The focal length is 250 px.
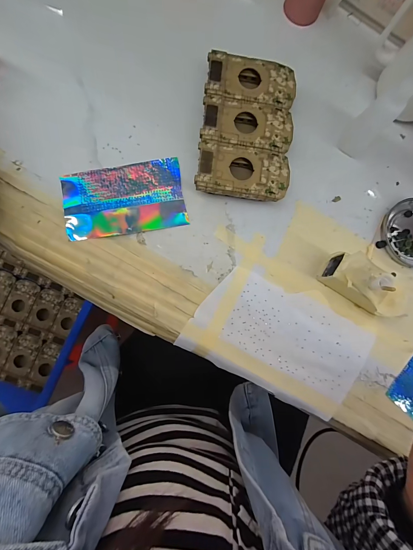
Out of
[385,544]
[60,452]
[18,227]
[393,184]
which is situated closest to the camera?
[60,452]

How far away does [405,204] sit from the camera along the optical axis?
0.30 meters

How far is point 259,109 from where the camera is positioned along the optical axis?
0.901 feet

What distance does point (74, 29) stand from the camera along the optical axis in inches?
11.19

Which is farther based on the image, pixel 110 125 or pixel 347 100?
pixel 347 100

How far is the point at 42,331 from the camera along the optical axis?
0.51 metres

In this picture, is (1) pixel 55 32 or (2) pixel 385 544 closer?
(2) pixel 385 544

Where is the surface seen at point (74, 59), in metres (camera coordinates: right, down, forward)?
(-0.143, -0.235, 0.285)

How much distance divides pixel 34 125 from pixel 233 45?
0.24m

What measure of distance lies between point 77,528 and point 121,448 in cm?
7.8

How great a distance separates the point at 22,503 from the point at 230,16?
0.47m

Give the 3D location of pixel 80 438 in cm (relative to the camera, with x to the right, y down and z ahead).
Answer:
(-9.5, 12.3, 18.7)

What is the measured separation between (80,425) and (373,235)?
349mm

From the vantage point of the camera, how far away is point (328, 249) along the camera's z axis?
0.944ft

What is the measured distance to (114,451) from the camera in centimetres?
20.3

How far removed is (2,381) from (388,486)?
622 mm

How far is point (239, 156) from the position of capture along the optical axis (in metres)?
0.27

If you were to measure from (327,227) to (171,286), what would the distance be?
189mm

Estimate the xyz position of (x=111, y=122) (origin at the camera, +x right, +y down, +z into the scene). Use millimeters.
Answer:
(-104, -167, 285)

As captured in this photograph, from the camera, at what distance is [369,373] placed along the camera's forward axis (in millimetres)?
277

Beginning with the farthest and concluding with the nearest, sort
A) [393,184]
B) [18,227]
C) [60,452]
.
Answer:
[393,184]
[18,227]
[60,452]

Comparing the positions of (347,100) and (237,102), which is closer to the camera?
(237,102)

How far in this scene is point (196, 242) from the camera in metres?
0.28
